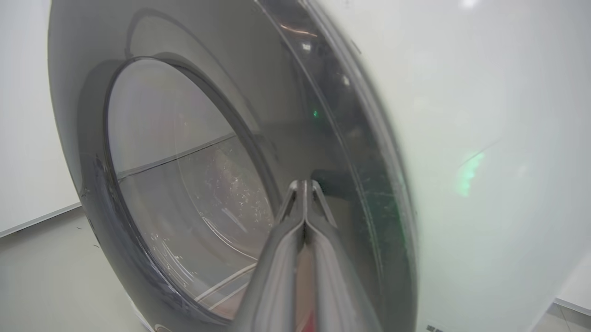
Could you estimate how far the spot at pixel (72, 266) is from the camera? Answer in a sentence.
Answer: From the viewpoint of this photo, the spot at pixel (72, 266) is 0.648 m away.
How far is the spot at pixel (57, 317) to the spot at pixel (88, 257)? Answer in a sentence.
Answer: Measured point to point, the spot at pixel (57, 317) and the spot at pixel (88, 257) are 0.203 m apart.
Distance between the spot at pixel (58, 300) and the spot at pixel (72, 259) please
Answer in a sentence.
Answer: The spot at pixel (72, 259) lies at a distance from the spot at pixel (58, 300) of about 0.155 m.
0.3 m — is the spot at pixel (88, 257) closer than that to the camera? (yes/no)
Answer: No
